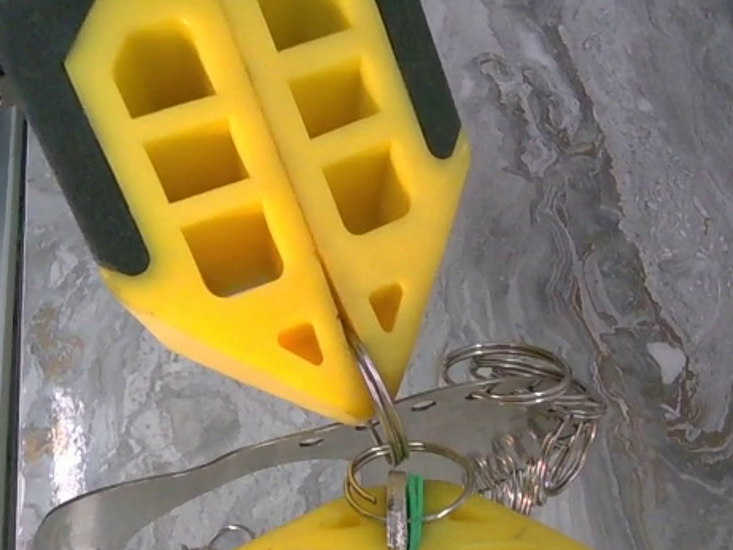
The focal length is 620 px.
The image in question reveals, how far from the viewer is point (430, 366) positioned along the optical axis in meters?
0.285

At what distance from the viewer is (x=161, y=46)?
3.08 inches

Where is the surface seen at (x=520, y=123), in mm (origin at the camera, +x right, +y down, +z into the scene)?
(93, -92, 373)

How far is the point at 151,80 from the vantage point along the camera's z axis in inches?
3.20

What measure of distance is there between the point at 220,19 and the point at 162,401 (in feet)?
0.725

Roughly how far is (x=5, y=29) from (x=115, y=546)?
21.7 centimetres

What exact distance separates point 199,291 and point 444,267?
24.5cm

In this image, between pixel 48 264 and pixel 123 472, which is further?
pixel 48 264

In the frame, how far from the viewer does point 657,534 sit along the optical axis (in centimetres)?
25.1

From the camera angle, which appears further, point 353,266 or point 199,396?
point 199,396

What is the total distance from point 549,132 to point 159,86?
32.4 cm

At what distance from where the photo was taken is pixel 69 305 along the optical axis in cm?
29.0

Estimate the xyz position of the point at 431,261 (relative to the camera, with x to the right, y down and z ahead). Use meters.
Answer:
(0.009, -0.002, 0.085)

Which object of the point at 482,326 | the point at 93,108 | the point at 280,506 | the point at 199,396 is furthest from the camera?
the point at 482,326

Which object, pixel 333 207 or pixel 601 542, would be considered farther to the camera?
pixel 601 542

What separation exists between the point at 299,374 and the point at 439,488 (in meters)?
0.027

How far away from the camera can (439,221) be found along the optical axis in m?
0.085

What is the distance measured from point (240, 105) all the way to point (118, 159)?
0.052 ft

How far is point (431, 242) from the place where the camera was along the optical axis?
85mm

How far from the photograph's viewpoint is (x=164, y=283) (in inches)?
2.99

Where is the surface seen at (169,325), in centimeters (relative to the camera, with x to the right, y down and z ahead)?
(-2.4, 0.6, 7.6)

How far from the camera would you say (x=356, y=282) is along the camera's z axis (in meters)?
0.082

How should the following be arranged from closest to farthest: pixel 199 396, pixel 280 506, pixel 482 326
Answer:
pixel 280 506 → pixel 199 396 → pixel 482 326
